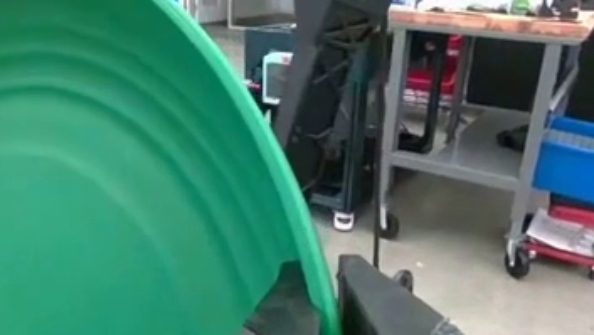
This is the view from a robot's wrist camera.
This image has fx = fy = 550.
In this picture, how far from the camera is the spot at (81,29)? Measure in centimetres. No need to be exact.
14 cm
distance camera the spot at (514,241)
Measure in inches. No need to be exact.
85 in
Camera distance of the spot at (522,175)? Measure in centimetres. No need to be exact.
210 cm
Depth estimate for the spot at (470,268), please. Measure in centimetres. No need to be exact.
221 cm
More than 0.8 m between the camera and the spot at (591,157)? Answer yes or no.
Yes
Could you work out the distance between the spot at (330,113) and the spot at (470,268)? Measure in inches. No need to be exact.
77 in
